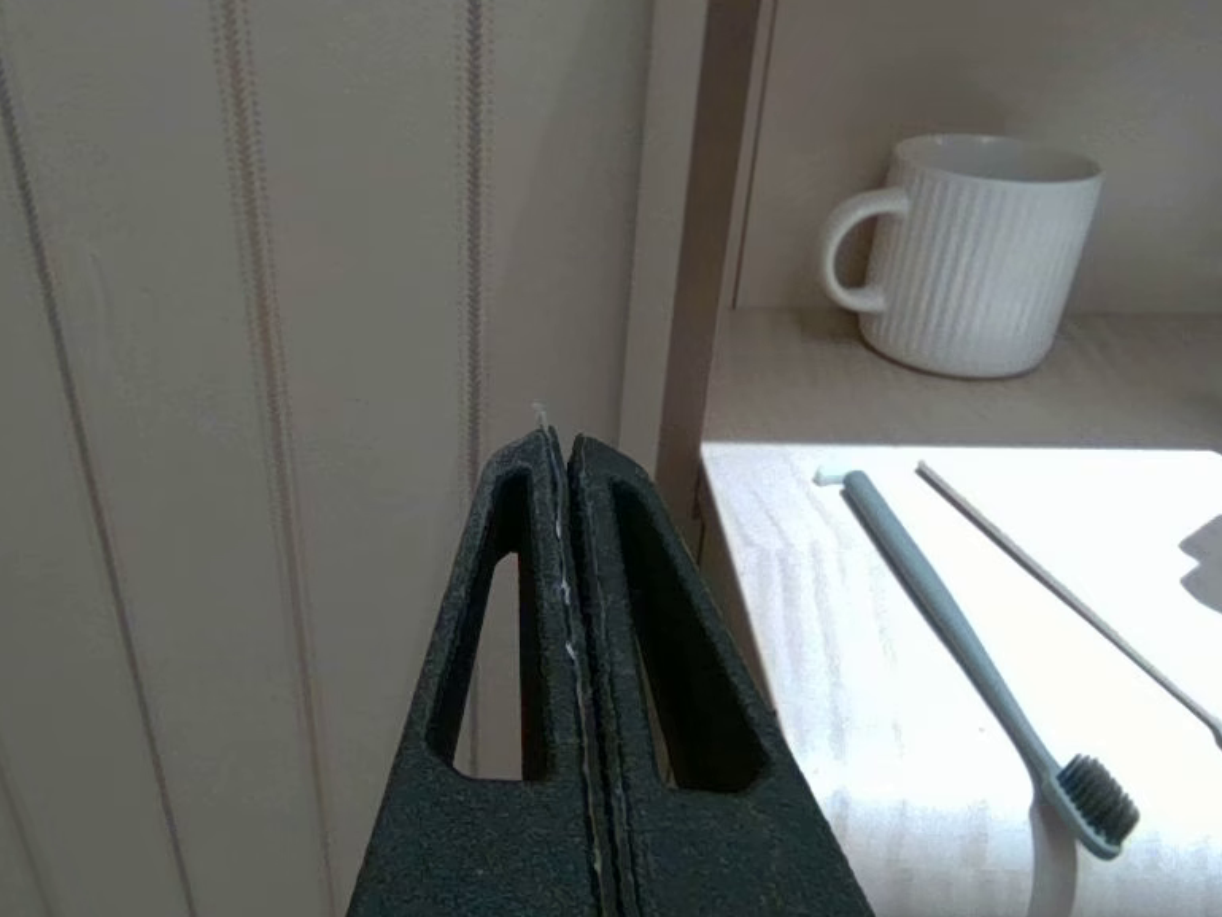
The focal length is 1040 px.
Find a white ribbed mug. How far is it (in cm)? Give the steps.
Location: (982, 207)
Endpoints: (832, 214), (1069, 281)
Apparent size = sqrt((1069 - 832)**2 + (281 - 214)**2) = 246 px
Physical size ~ 11.8 cm
Depth = focal length * physical size / apparent size = 1040 * 11.8 / 246 = 49.9 cm
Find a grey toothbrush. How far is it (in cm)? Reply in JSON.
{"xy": [1087, 800], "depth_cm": 30.6}
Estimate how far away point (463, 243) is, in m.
0.581
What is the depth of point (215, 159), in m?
0.551
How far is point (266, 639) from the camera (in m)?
0.739
